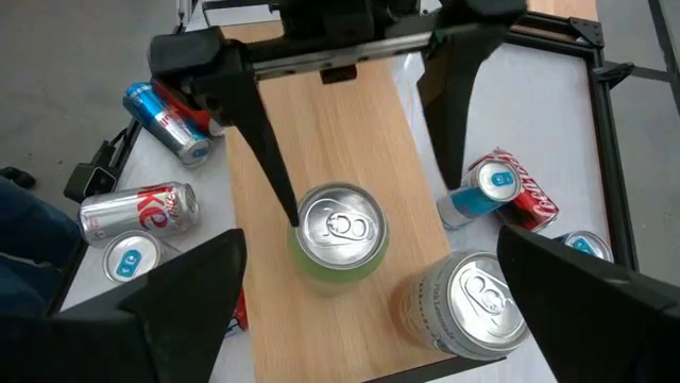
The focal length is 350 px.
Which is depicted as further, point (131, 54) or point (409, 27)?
point (131, 54)

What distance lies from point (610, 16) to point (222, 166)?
102.37 inches

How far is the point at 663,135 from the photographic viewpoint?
5.604 feet

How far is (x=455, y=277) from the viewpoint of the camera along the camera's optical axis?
20.2cm

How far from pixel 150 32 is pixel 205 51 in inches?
69.91

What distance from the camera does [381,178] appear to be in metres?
0.354

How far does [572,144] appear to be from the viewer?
22.40 inches

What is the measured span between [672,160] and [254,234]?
215.8 centimetres

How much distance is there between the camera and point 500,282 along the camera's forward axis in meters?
0.202

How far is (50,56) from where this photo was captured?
1.488 metres

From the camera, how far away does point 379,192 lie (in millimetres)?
349

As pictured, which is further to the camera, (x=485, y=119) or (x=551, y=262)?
(x=485, y=119)

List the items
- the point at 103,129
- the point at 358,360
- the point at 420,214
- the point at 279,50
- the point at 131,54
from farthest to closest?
the point at 131,54, the point at 103,129, the point at 420,214, the point at 358,360, the point at 279,50

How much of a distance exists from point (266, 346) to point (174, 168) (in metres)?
0.314

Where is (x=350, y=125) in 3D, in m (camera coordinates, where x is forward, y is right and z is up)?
(0.375, 0.012, 0.070)

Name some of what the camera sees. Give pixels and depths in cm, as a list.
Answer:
- silver-pink can (479, 303): 19.6 cm
- green can (339, 234): 20.0 cm

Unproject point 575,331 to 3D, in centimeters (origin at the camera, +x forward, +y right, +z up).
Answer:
(7.8, 5.4, -3.2)

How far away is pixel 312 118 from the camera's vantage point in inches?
14.72
